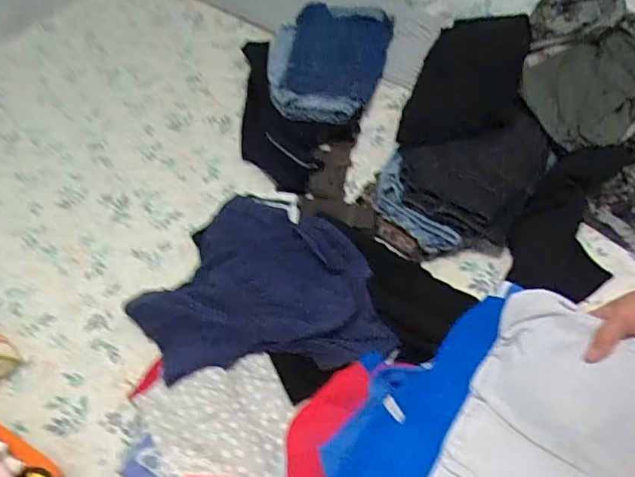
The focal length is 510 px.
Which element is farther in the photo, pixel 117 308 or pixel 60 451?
pixel 117 308

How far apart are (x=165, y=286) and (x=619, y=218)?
0.797 metres

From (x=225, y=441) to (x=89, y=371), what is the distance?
0.281 meters

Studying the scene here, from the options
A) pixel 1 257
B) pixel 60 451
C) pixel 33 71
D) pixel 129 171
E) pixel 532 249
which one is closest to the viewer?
pixel 60 451

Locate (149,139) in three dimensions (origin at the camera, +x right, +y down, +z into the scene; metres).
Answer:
(-0.364, -0.215, 1.128)

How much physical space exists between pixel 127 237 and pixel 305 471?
0.562m

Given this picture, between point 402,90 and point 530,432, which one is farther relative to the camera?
point 402,90

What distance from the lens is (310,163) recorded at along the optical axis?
39.21 inches

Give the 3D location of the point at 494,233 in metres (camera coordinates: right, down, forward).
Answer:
(0.297, -0.009, 0.854)

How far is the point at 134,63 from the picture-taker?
4.318ft

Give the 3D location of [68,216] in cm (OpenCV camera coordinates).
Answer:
(-48.9, -4.3, 102.0)

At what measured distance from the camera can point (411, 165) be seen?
0.887 m

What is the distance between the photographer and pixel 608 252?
85.5 cm

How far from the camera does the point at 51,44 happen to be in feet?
4.385

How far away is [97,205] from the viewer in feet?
3.398

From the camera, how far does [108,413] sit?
2.590ft

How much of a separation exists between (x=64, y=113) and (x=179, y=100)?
0.270 metres

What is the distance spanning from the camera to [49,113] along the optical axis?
1222mm

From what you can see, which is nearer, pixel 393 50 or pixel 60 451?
pixel 60 451

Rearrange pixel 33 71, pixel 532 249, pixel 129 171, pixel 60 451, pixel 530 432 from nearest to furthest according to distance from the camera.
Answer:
1. pixel 530 432
2. pixel 60 451
3. pixel 532 249
4. pixel 129 171
5. pixel 33 71

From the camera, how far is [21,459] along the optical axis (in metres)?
0.593

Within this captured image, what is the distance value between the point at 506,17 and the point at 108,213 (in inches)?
36.48

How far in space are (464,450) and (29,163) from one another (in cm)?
104.4
